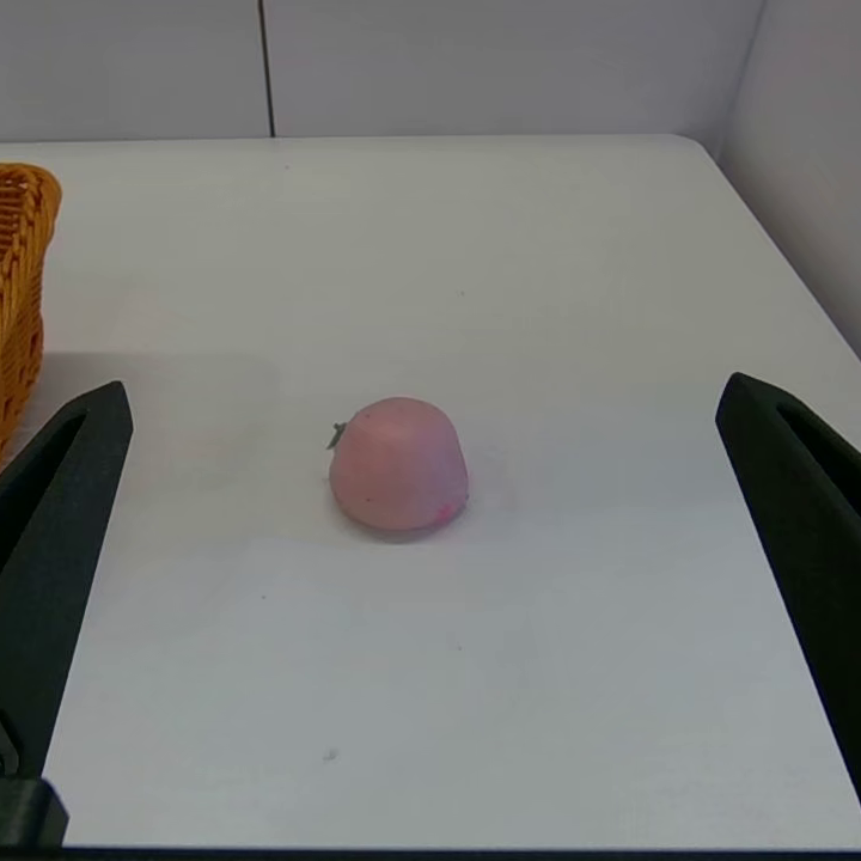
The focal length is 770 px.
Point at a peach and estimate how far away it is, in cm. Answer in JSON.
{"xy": [400, 465], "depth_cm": 29.9}
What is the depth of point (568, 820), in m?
0.238
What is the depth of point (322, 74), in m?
0.624
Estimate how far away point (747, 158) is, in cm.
61.1
